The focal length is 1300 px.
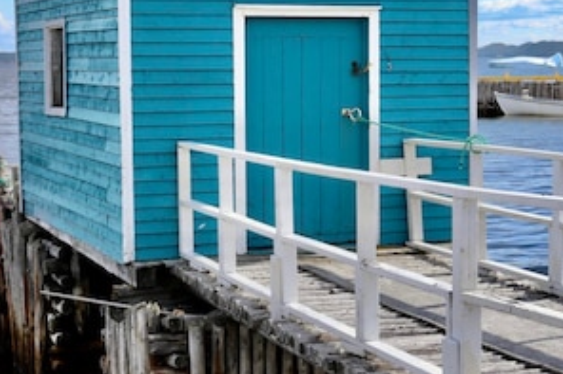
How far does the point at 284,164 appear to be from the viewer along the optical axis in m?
8.94

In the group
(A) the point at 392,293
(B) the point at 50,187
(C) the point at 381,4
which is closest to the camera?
(A) the point at 392,293

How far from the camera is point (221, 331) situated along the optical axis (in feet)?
34.4

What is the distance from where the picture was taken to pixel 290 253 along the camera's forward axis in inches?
351

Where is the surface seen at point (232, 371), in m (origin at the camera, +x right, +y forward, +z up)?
(-0.40, 10.61, -1.50)

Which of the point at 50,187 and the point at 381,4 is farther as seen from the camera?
the point at 50,187

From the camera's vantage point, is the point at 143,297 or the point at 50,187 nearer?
the point at 143,297

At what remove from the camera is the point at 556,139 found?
2248 inches

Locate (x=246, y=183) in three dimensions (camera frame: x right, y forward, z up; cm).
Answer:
(-32, 1180, 4)

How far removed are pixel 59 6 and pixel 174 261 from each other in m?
3.41

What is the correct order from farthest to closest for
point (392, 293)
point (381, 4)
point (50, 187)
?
point (50, 187) → point (381, 4) → point (392, 293)

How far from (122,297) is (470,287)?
520 cm

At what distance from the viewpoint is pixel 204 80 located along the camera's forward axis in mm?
11388

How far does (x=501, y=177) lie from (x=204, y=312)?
3120 centimetres

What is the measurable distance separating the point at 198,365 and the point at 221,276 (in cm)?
87

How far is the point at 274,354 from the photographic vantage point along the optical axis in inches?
413

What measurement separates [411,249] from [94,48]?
3468 millimetres

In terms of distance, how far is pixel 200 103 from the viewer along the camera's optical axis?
11.4m

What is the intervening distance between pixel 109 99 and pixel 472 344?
556 centimetres

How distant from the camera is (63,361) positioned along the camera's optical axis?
15308 mm

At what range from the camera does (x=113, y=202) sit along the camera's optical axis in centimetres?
1156

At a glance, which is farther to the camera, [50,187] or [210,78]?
[50,187]

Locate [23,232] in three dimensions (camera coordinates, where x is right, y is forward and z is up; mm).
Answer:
(-3101, 15674, -548)
